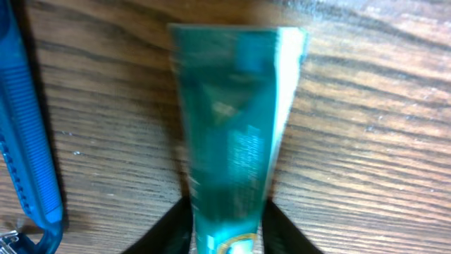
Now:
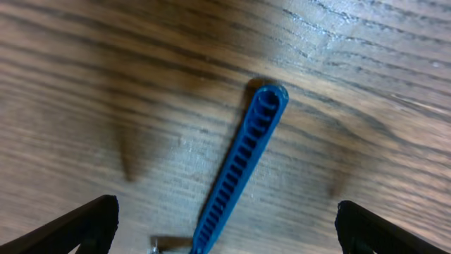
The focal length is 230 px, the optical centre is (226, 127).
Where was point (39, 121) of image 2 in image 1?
out of view
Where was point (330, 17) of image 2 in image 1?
out of view
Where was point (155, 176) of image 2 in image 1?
out of view
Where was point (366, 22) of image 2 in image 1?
out of view
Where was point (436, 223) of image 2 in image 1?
[326, 160]
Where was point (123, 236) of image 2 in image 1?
out of view
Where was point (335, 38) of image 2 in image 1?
out of view
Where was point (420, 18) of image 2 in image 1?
out of view
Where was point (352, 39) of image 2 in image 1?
out of view
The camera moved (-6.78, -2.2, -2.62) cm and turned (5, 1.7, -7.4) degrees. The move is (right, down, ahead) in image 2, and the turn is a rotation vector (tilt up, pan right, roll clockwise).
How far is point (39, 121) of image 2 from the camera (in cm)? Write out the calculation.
In image 1: out of view, so can't triangulate
Depth ≈ 9.5 cm
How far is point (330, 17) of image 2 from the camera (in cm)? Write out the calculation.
In image 1: out of view, so can't triangulate
Depth ≈ 7.2 cm
